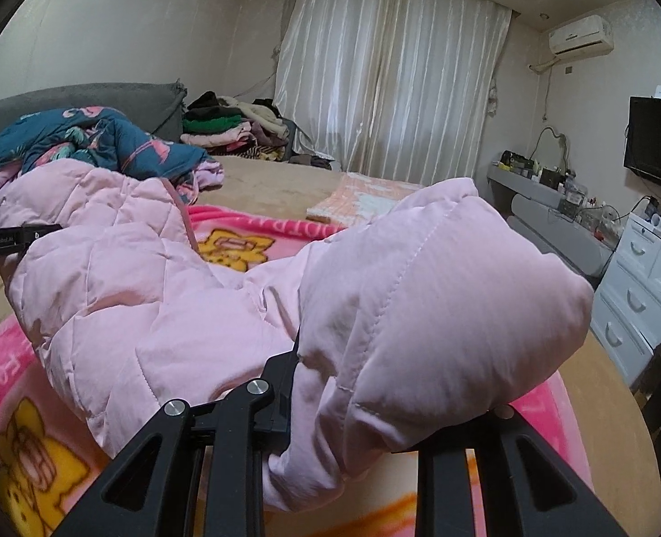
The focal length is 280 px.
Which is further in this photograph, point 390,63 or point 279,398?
point 390,63

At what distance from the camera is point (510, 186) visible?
1.897m

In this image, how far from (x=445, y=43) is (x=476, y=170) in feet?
4.425

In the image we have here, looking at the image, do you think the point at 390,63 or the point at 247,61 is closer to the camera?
the point at 390,63

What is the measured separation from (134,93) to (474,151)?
2908 millimetres

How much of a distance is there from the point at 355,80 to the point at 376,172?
940mm

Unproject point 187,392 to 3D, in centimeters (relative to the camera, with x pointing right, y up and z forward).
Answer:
(-5.8, -5.0, 9.3)

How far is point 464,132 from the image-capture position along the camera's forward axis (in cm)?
218.3

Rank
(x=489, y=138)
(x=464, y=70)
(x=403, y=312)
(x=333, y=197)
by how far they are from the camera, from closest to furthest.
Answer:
(x=403, y=312), (x=333, y=197), (x=464, y=70), (x=489, y=138)

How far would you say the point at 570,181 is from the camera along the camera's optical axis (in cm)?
140.0

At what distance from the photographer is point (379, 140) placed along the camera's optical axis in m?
2.387

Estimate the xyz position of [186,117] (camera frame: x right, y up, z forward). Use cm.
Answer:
(-118.1, 121.5, 177.8)

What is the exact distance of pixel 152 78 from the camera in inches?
56.53

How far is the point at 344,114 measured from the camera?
2338 mm

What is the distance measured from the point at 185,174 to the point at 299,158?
167.3 centimetres

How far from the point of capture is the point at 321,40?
2000 millimetres

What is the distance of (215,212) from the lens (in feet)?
2.269
